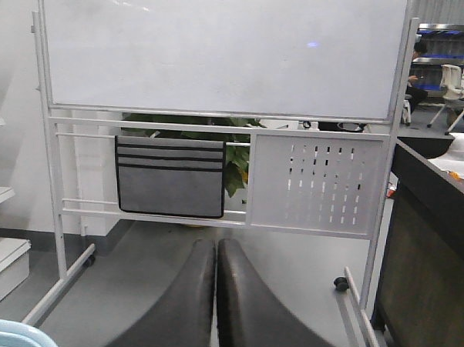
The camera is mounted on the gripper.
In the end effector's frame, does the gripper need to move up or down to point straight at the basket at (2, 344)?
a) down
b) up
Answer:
a)
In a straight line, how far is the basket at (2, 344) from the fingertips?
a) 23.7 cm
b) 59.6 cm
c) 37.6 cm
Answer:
a)
